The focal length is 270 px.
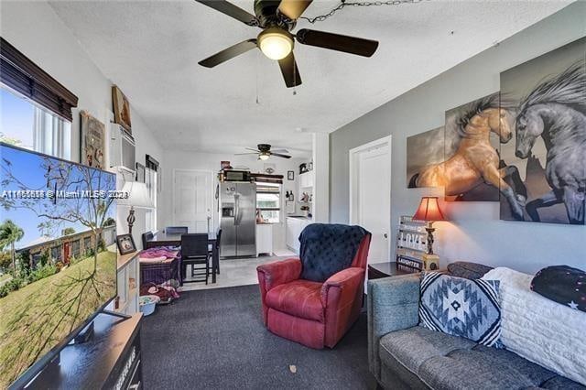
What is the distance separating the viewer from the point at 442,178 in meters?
2.46

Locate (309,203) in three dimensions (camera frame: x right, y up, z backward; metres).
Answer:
(0.44, -0.23, -7.03)

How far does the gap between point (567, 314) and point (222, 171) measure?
571 cm

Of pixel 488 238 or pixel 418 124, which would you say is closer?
pixel 488 238

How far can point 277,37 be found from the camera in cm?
145

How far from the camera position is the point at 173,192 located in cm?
624

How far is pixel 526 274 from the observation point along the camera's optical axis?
178 centimetres

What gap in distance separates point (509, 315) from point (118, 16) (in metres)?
2.94

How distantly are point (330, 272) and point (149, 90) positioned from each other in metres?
2.68

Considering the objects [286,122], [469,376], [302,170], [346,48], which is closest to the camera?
[469,376]

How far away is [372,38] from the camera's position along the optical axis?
6.53ft

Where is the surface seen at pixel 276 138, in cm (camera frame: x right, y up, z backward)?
(-30, 105, -503)

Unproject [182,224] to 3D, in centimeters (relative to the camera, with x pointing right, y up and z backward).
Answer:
(-258, -70, -632)

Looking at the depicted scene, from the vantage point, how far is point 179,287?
12.7 ft

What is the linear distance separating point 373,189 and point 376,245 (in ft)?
2.45

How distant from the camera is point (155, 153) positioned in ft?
16.4

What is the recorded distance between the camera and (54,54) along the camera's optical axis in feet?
5.59

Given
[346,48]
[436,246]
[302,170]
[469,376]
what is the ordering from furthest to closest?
[302,170], [436,246], [346,48], [469,376]

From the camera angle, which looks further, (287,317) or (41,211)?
(287,317)

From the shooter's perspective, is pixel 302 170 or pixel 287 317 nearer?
pixel 287 317

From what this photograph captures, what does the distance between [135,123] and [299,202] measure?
14.7 ft

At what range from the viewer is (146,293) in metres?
3.23

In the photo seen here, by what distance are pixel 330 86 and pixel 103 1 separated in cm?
192
